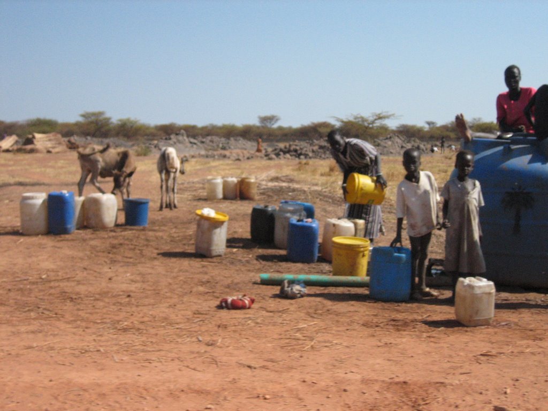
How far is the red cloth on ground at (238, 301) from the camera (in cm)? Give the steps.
Edges: (217, 305), (254, 301)
Physical size ≈ 37.2 cm
Apparent size = √((254 - 217)² + (305 - 301)²) = 37 px
Focal length ≈ 590 px
Distance = focal length · physical size / apparent size = 590 · 37.2 / 37 = 593.2 cm
